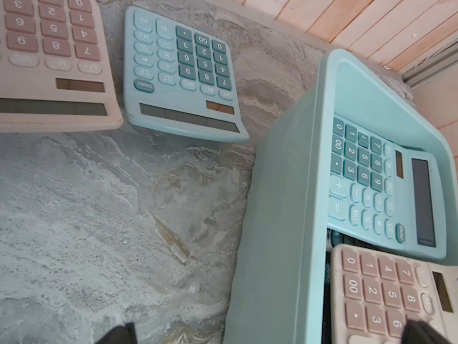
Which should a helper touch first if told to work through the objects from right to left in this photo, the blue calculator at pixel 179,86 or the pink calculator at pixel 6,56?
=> the blue calculator
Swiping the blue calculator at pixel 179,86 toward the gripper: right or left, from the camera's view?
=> right
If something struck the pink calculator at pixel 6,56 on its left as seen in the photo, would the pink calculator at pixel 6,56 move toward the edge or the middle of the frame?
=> the middle
